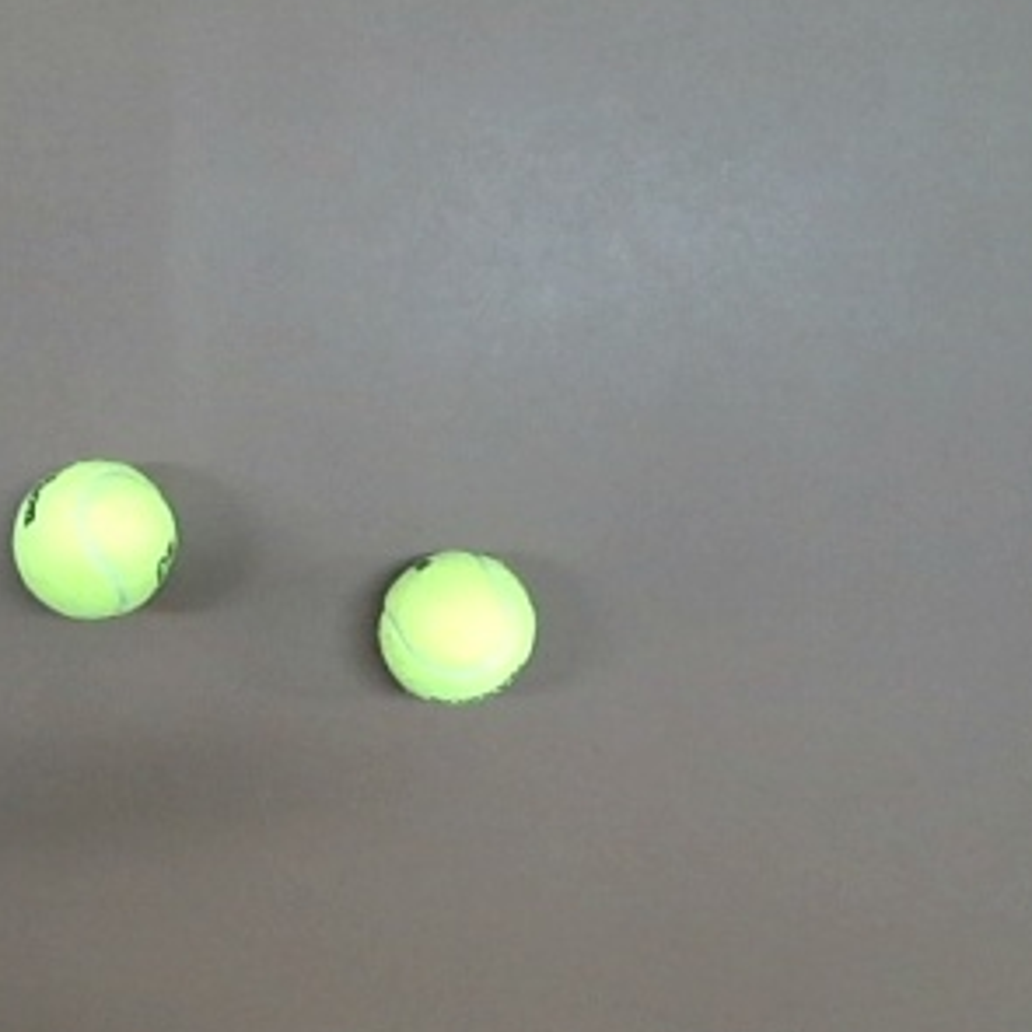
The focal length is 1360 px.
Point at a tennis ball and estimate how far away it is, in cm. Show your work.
Location: (99, 536)
Endpoints: (22, 577), (165, 505)
Span in pixels = √((165 - 22)² + (577 - 505)²) = 160 px
True span ≈ 6.6 cm
Distance from the camera = focal length × true span / span in pixels = 1360 × 6.6 / 160 = 56.1 cm
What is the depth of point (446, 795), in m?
0.636
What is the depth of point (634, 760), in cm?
63.7
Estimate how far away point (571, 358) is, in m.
0.607
